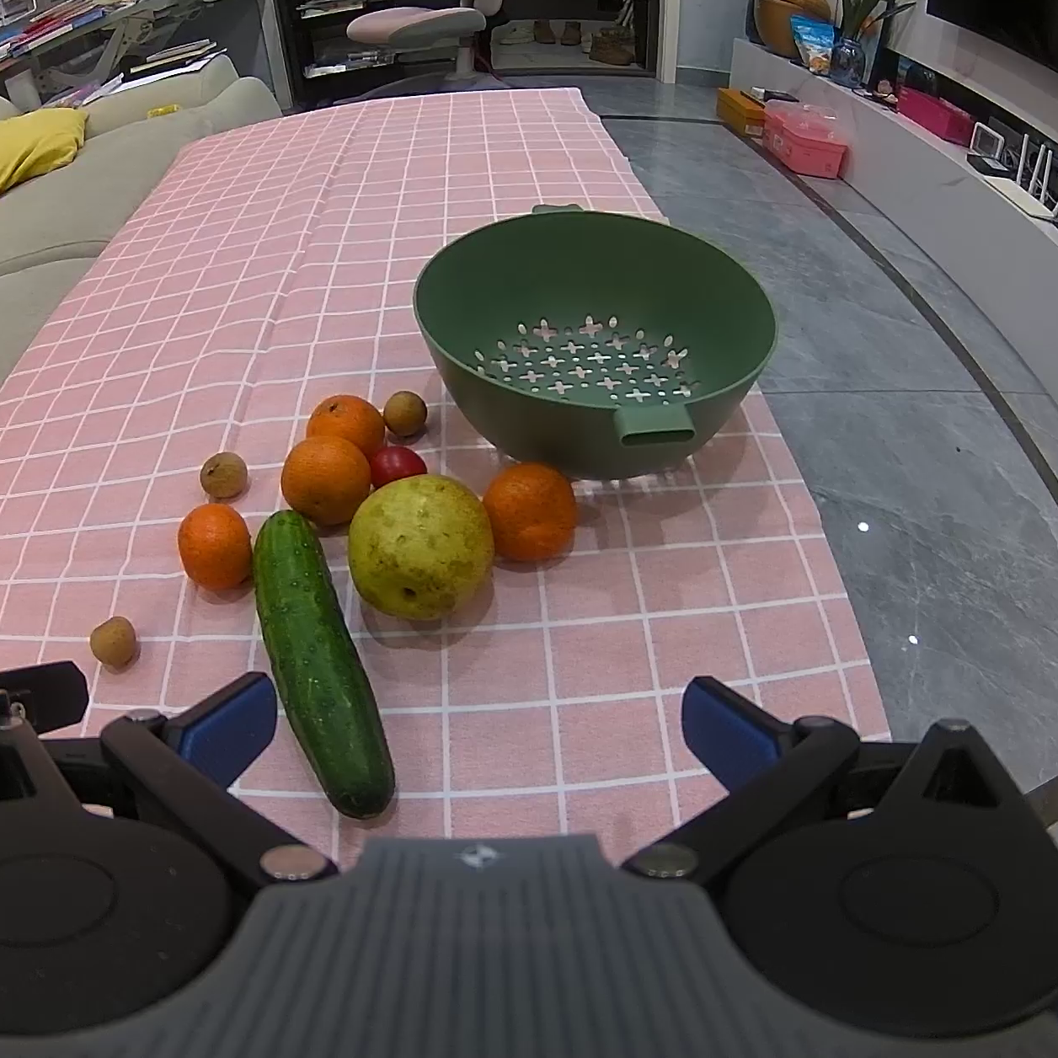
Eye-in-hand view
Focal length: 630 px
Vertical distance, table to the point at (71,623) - 0 mm
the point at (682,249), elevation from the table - 72 mm
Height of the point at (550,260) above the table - 51 mm
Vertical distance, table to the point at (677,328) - 21 mm
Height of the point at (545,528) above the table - 28 mm
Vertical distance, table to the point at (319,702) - 35 mm
